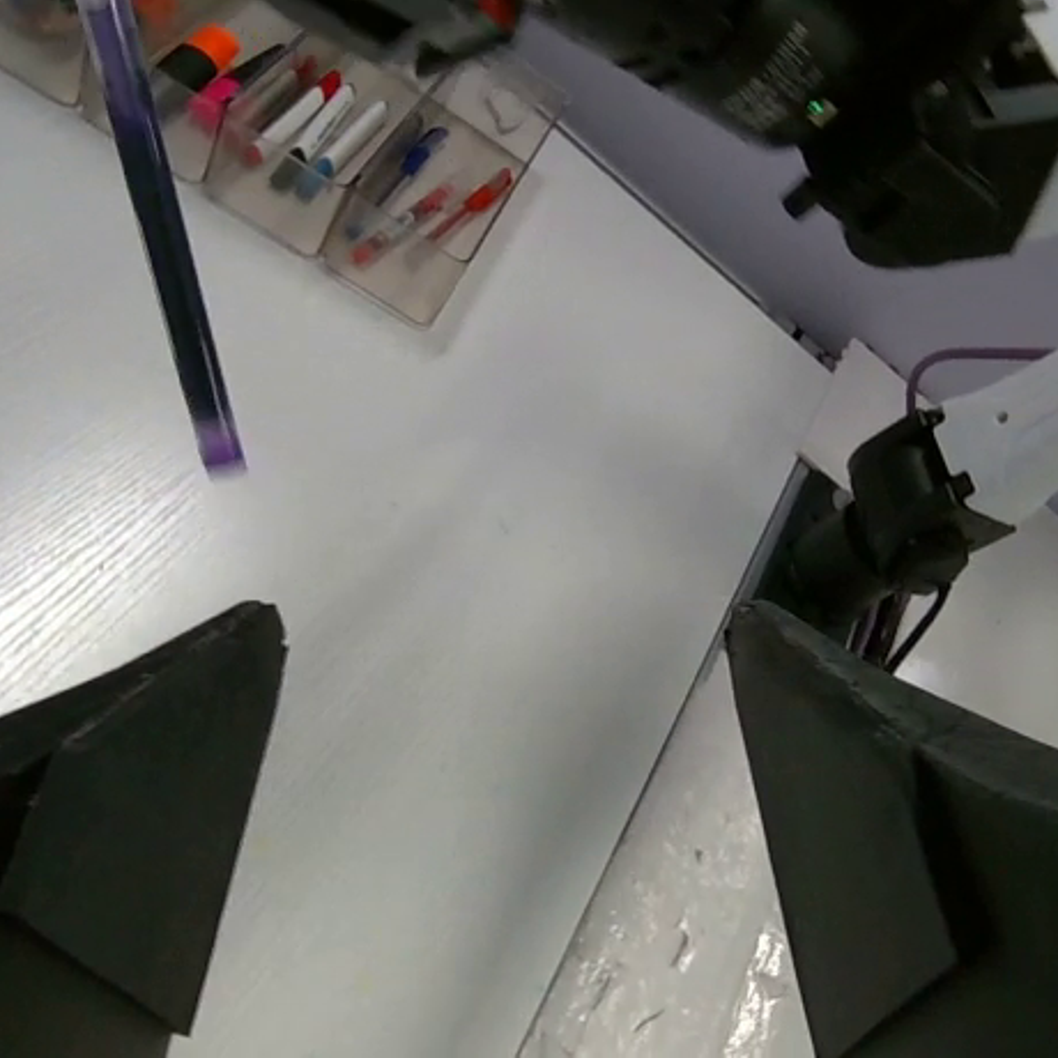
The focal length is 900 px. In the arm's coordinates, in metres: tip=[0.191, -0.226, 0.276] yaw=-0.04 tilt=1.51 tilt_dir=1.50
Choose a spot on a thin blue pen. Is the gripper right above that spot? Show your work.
Thin blue pen: pixel (102, 12)
Where the gripper would land: (211, 919)
Error right in the picture ≈ -0.090 m
Error up in the picture ≈ 0.103 m
Picture right, in the arm's axes = (cos(yaw), sin(yaw)) = (cos(-0.04), sin(-0.04)) = (0.999, -0.040)
Picture up, in the arm's axes = (-sin(yaw), cos(yaw)) = (0.040, 0.999)
Move = error right × picture right + error up × picture up = -0.090 × (0.999, -0.040) + 0.103 × (0.040, 0.999) = (-0.086, 0.106) m
New position = tip + move = (0.191, -0.226) + (-0.086, 0.106) = (0.105, -0.120) m
Length of the move = √((-0.086)² + 0.106²) = 0.136 m
Lined up (within 0.02 m)? 0.136 ≥ 0.02, so no
